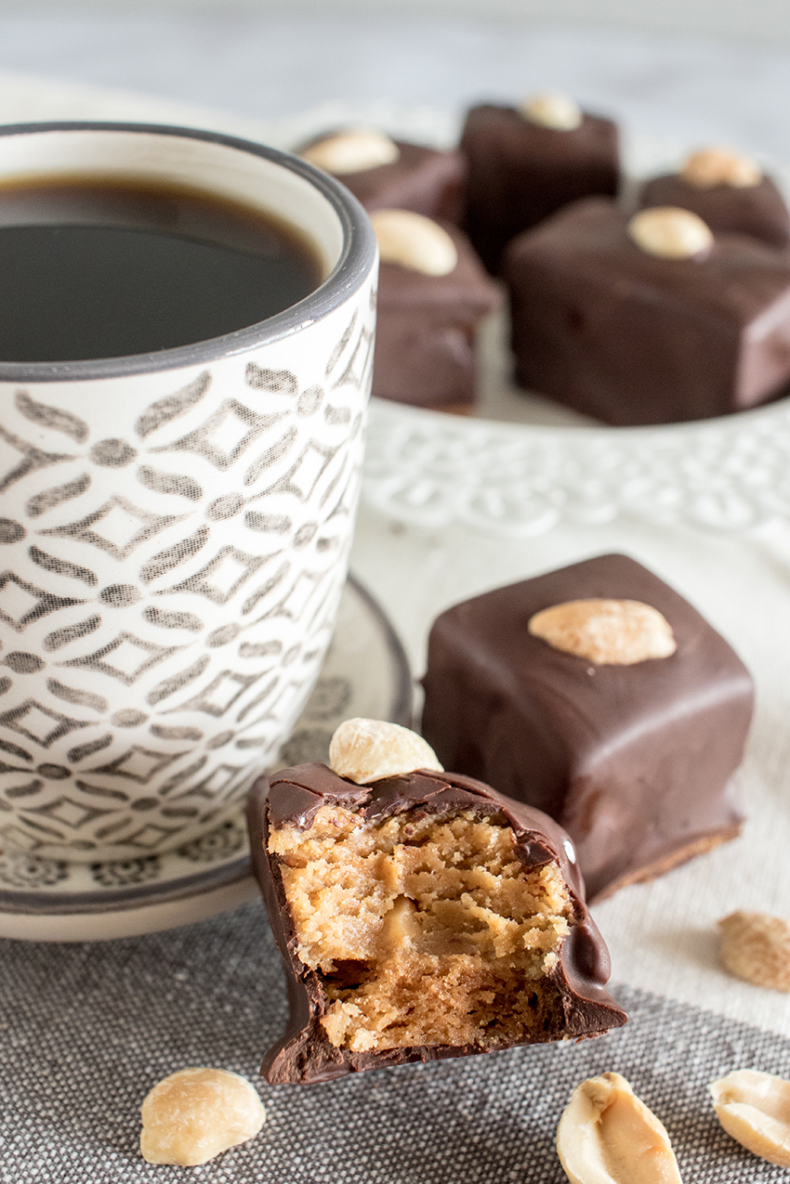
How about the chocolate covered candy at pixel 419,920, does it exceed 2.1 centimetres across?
Yes
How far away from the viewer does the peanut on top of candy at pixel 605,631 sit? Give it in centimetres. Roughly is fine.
Maybe 22 centimetres.
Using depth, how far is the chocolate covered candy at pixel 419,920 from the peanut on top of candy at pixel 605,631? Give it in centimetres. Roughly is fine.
Best guess: 4 centimetres.
